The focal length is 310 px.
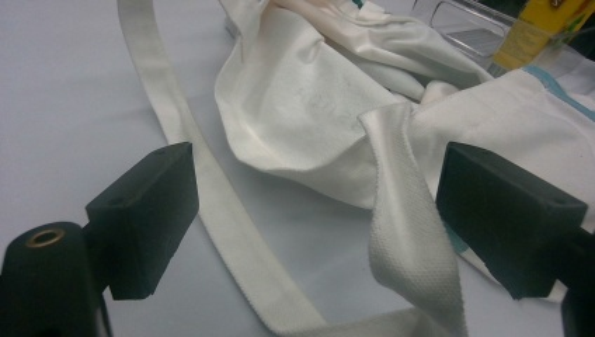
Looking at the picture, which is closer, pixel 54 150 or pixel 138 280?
pixel 138 280

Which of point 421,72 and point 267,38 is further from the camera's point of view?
point 421,72

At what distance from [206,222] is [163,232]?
8.3 cm

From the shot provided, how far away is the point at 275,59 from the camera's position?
21.6 cm

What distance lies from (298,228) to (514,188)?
0.115m

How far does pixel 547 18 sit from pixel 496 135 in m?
0.237

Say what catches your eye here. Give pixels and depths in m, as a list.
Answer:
- strap (410, 232): 0.085 m

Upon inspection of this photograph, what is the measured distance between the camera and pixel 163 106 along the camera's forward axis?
0.210m

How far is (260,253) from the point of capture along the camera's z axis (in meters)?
0.154

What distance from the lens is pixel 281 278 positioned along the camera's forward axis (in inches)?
5.78

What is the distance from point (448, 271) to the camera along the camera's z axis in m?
0.069

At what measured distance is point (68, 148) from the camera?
182 millimetres

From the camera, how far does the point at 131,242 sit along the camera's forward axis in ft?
0.221

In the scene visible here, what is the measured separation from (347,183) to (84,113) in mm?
184

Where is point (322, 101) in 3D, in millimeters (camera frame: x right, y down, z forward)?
(15, -43, 194)

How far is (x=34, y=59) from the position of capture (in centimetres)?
23.8

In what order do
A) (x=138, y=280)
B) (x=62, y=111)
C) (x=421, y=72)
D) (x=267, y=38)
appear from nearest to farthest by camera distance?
(x=138, y=280) < (x=62, y=111) < (x=267, y=38) < (x=421, y=72)

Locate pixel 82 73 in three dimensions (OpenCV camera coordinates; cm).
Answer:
(-16.9, -7.5, 23.7)
